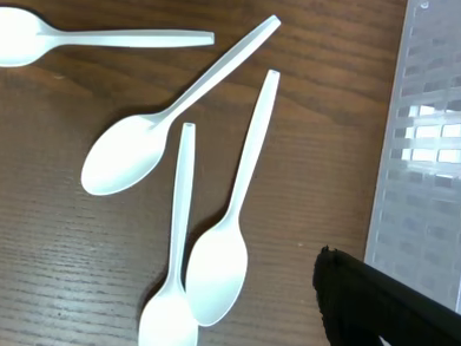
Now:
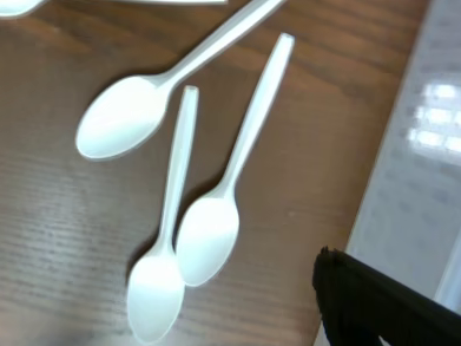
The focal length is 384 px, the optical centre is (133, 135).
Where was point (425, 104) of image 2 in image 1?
[412, 124]
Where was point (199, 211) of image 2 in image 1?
[206, 246]
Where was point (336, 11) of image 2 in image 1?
[316, 47]
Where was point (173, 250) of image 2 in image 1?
[183, 289]
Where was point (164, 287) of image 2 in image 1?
[176, 328]
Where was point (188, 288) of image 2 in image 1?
[201, 329]
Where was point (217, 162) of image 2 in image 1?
[220, 195]
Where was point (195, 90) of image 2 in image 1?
[192, 126]
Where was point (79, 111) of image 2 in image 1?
[83, 152]
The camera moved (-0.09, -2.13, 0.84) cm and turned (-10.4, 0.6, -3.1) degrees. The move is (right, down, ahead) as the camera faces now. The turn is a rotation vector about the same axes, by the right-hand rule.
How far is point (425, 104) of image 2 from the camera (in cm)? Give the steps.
In image 1: (412, 124)
Lens distortion: small
Corrected for the turn = (412, 124) rotated by (10.4, -0.6, 3.1) degrees = (413, 69)
Parallax in y = 69 − 104 = -35 px
Pixels from centre = 69 − 135 = -66 px
Depth = (focal length × move down − pixels from centre × move ahead) ÷ parallax = (384 × (-2.13) − (-66) × 0.84) ÷ (-35) = (-817.92 − (-55.44)) ÷ (-35) = -762.48 ÷ (-35) = 21.8 cm
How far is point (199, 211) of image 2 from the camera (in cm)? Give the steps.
In image 1: (206, 246)
Lens distortion: small
Corrected for the turn = (206, 246) rotated by (10.4, -0.6, 3.1) degrees = (195, 177)
Parallax in y = 177 − 211 = -34 px
Pixels from centre = 177 − 135 = 42 px
Depth = (focal length × move down − pixels from centre × move ahead) ÷ parallax = (384 × (-2.13) − 42 × 0.84) ÷ (-34) = (-817.92 − 35.28) ÷ (-34) = -853.2 ÷ (-34) = 25.1 cm
